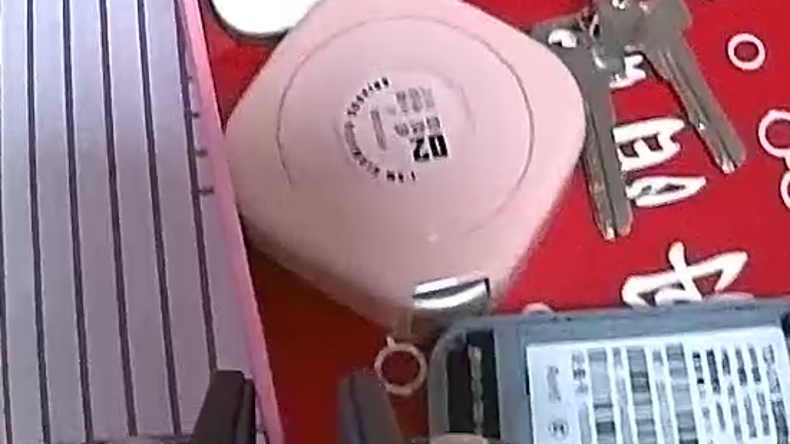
true width of the circular label at [406, 119] (centimeters) ... 3
line length the printed white label at [621, 410] to the circular label at [406, 119] (centimeters) ... 8
the printed white label at [621, 410] distance from lens (centimeters) ... 22
